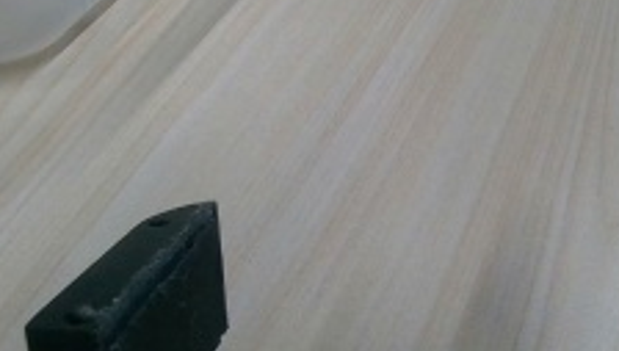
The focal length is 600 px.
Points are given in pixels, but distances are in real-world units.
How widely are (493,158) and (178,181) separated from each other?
8.5cm

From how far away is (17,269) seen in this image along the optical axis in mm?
148

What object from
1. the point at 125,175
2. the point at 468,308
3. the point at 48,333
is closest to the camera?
the point at 48,333

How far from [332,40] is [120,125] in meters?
0.066

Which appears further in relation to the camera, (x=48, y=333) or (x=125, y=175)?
(x=125, y=175)

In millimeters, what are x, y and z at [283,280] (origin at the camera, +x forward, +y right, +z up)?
(146, -6, -25)

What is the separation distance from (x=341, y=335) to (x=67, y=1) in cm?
11.4

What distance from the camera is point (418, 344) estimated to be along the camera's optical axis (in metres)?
0.137

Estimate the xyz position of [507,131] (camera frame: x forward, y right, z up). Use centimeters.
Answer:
(17.0, 5.8, 1.3)

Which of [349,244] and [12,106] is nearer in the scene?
[349,244]

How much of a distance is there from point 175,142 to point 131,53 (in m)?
0.034

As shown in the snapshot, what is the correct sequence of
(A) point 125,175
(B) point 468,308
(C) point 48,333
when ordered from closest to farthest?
(C) point 48,333, (B) point 468,308, (A) point 125,175

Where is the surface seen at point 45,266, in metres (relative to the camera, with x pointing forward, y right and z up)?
(0.148, -0.060, -0.021)

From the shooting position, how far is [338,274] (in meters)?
0.147

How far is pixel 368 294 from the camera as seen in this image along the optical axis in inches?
5.66

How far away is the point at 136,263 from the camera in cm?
7.9

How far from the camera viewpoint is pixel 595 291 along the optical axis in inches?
5.63

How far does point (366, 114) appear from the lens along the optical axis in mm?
173

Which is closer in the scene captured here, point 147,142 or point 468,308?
point 468,308

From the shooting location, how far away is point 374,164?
0.164 m

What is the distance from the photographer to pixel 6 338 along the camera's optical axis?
139 millimetres

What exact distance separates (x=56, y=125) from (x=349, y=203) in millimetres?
80

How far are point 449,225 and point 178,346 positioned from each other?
9.0 cm
